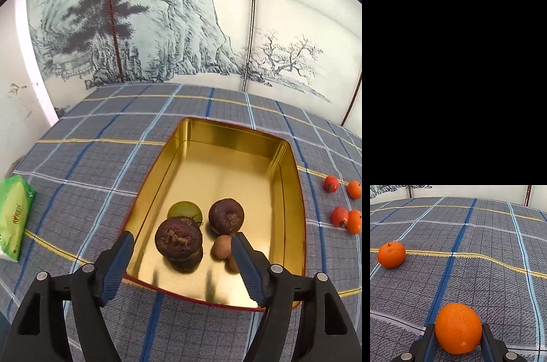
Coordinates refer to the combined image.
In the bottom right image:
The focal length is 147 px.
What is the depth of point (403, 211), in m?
0.332
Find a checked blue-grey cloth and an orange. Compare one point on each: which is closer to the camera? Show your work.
Checked blue-grey cloth: pixel (506, 272), depth: about 17.6 cm
Orange: pixel (458, 328), depth: about 9.7 cm
Comparison: 9.7 < 17.6
Answer: orange
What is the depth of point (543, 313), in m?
0.138
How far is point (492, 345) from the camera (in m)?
0.088
